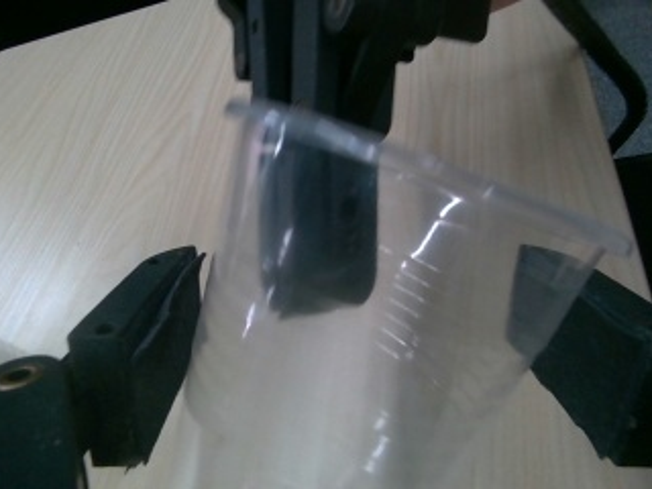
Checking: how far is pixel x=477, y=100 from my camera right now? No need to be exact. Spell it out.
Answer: twenty-three centimetres
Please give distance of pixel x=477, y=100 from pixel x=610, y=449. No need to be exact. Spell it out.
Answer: twenty centimetres
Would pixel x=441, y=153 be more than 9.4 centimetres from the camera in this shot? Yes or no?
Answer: yes
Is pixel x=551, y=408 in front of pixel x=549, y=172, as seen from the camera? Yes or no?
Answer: yes
